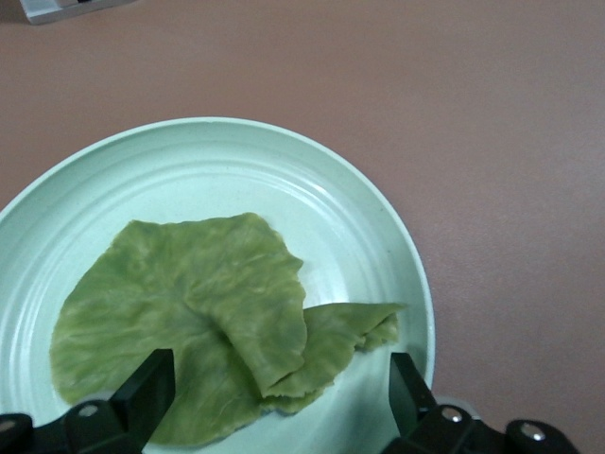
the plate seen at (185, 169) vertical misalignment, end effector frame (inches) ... up 3.6
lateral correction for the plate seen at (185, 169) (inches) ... left 2.1
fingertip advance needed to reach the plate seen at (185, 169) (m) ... 0.041
